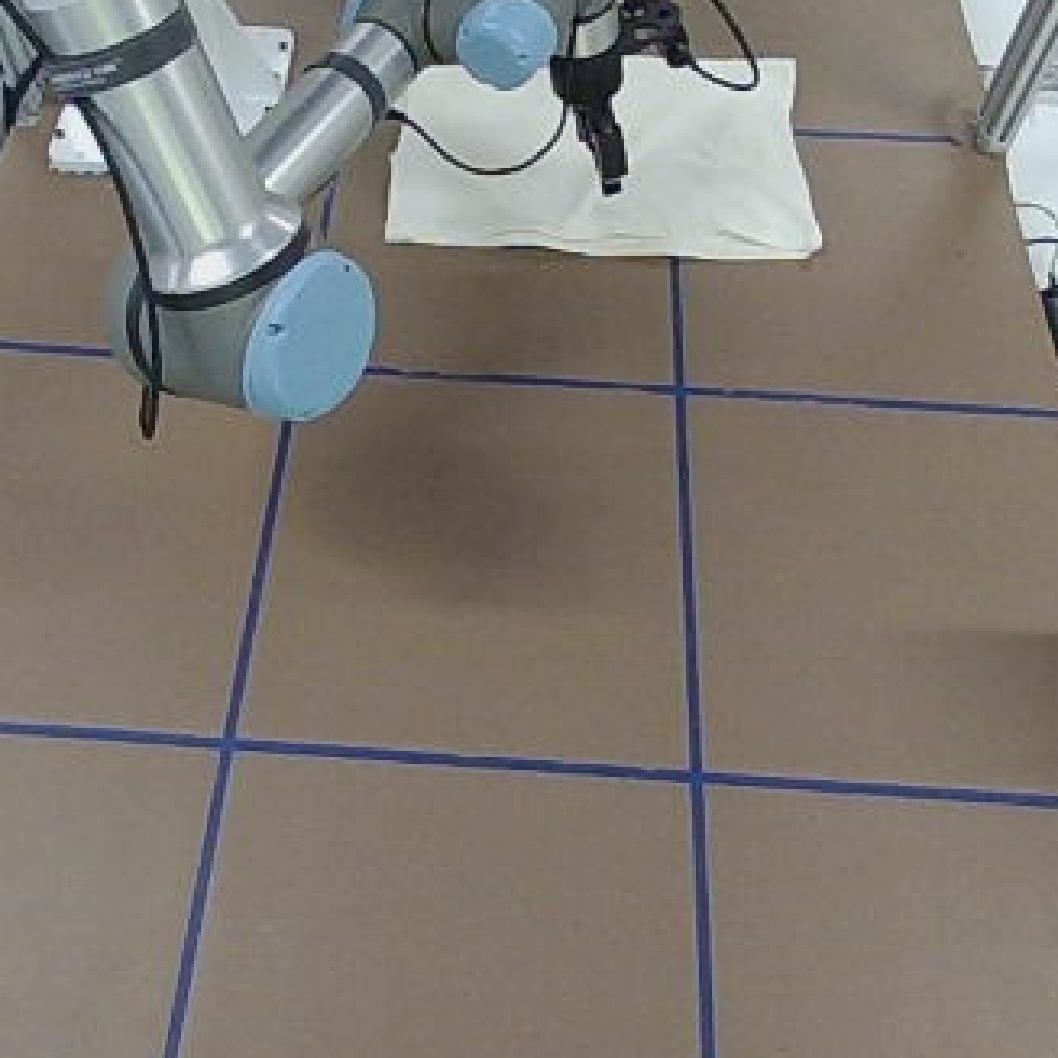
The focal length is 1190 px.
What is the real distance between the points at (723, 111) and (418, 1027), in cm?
105.1
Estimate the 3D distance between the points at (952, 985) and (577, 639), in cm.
39.2
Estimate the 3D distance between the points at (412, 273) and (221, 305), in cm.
57.0
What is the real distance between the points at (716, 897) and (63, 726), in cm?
56.4
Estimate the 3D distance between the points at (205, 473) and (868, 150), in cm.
87.6
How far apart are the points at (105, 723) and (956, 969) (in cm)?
71.4
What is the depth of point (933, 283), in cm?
131.9
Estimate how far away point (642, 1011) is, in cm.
90.5
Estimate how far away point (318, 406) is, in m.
0.815
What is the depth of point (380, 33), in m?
1.053
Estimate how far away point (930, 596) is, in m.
1.100
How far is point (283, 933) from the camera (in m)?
0.935
